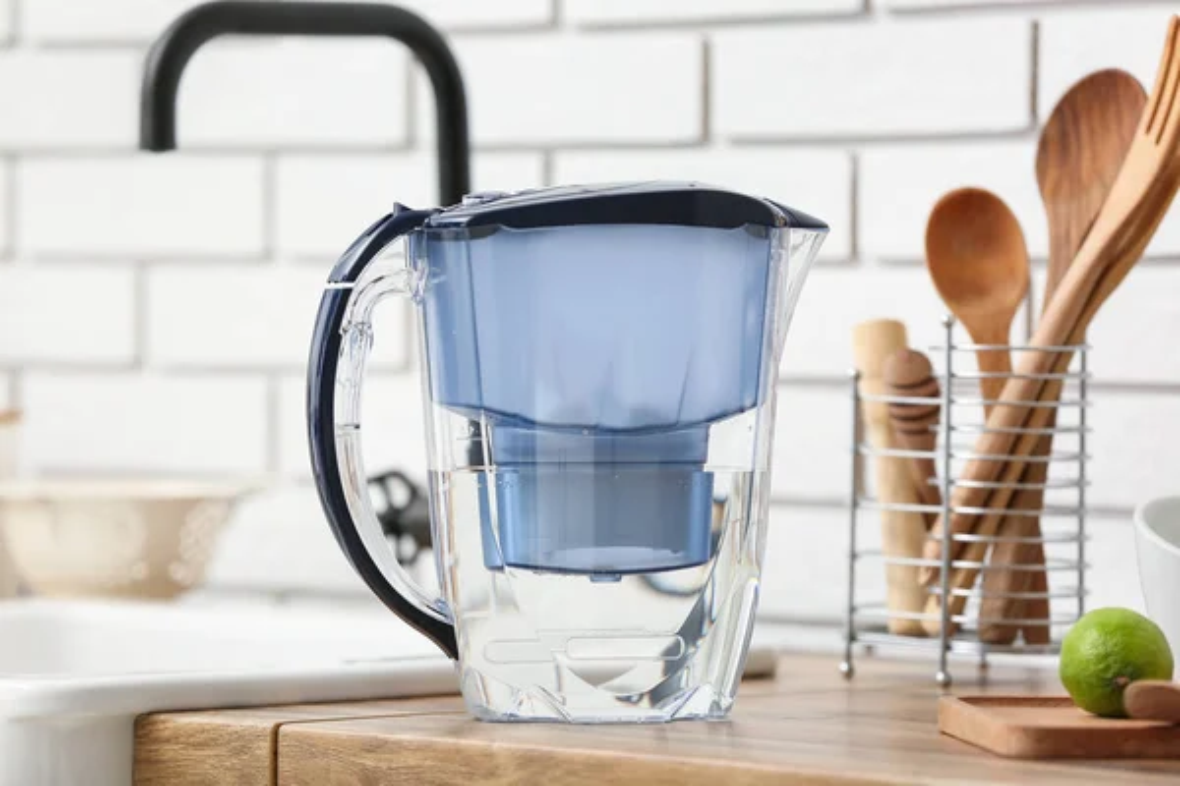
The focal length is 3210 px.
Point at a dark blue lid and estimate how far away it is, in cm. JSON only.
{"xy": [622, 209], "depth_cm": 143.9}
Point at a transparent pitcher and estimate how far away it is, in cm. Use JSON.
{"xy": [577, 435], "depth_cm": 143.7}
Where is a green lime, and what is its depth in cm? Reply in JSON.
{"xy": [1112, 659], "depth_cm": 142.1}
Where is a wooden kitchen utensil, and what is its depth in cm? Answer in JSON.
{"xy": [1070, 215], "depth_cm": 167.9}
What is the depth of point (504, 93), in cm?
210.6
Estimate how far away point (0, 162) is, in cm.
230.7
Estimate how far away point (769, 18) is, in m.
2.00
